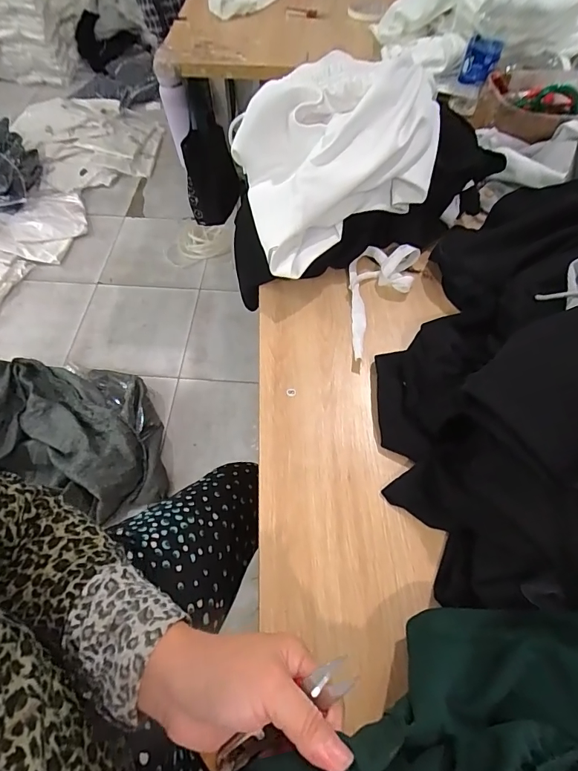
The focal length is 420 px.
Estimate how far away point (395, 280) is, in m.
0.573
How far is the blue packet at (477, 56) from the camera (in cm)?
78.6
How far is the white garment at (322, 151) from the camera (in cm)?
59.2
